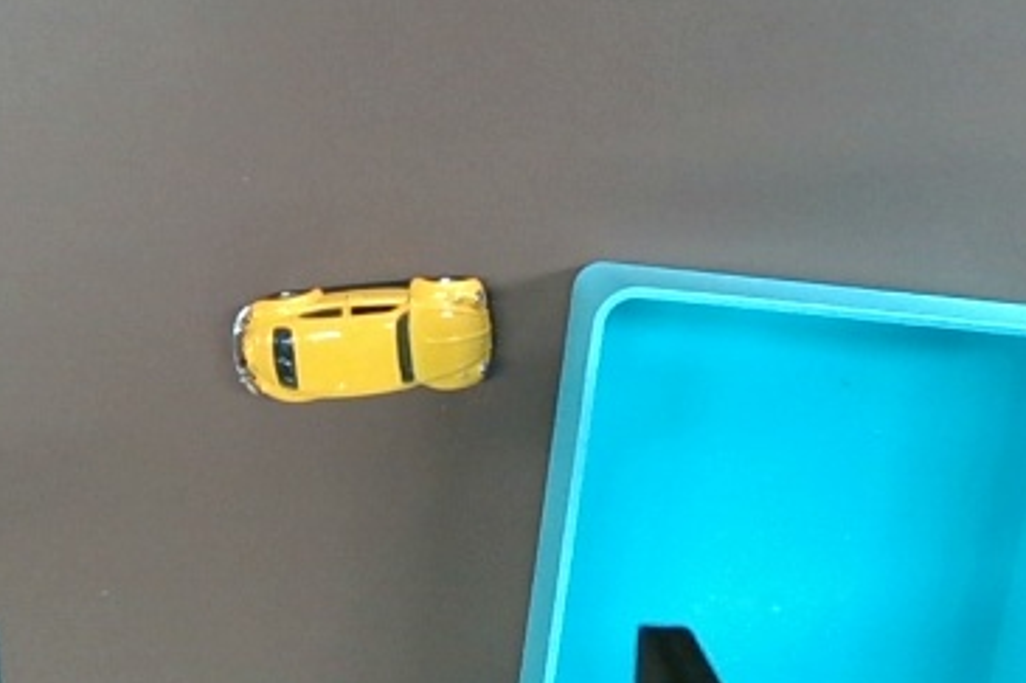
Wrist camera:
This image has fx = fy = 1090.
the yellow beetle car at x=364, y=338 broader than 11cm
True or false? False
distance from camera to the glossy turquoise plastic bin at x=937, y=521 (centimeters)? About 49.2cm
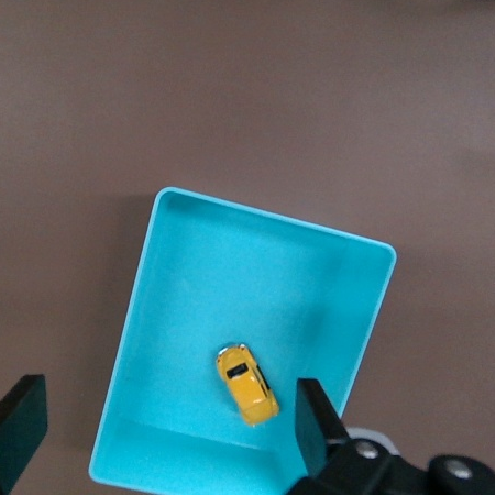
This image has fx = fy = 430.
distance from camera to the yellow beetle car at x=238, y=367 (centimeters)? About 50.3cm
